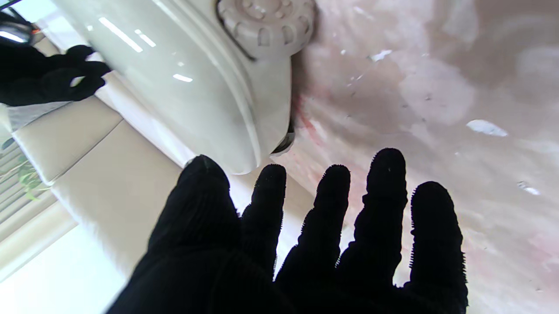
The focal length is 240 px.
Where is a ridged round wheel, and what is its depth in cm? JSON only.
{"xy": [268, 24], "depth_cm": 13.6}
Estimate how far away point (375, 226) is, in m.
0.108
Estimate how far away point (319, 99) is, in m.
0.217
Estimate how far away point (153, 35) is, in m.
0.131
